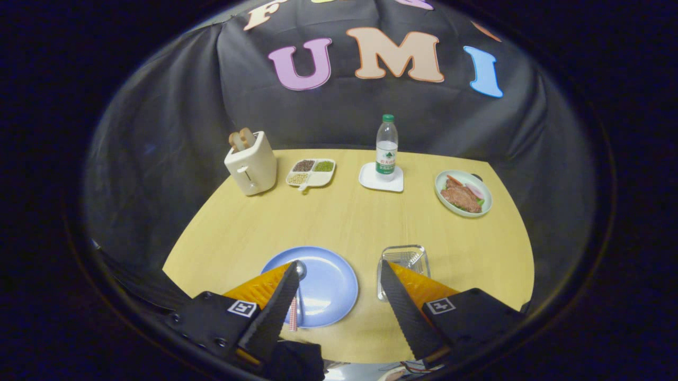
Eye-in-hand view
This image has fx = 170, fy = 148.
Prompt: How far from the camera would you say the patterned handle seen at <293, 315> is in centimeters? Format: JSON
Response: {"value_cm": 23.5}

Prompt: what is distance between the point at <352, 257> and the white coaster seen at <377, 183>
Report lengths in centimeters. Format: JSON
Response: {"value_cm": 26.5}

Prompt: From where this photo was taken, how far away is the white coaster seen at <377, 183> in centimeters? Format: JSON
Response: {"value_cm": 51.2}

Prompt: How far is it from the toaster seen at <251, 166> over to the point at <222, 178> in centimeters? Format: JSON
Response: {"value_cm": 61.0}

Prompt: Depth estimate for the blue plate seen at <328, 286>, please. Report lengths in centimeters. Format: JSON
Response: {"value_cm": 30.1}

